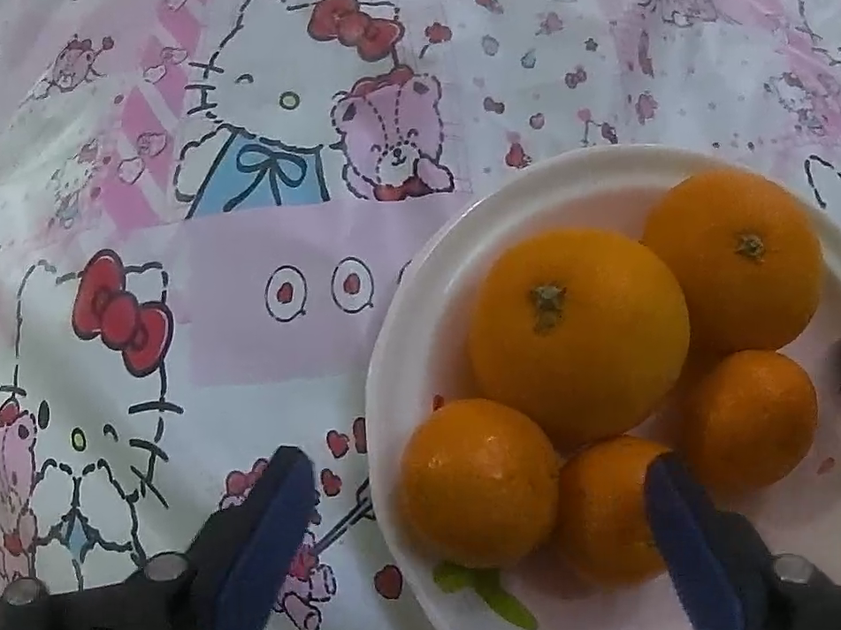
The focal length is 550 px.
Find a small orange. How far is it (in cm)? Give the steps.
Location: (476, 469)
Edge pixels: (401, 479), (556, 488)
Size in pixels = sqrt((556 - 401)^2 + (488 - 479)^2) = 155 px
Real size ≈ 3.7 cm
Distance = focal length * real size / size in pixels = 550 * 3.7 / 155 = 13.1 cm
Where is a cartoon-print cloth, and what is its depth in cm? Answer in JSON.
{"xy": [294, 15], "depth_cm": 21.7}
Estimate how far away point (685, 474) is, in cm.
10.2
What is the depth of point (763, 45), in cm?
22.9
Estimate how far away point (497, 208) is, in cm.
17.7
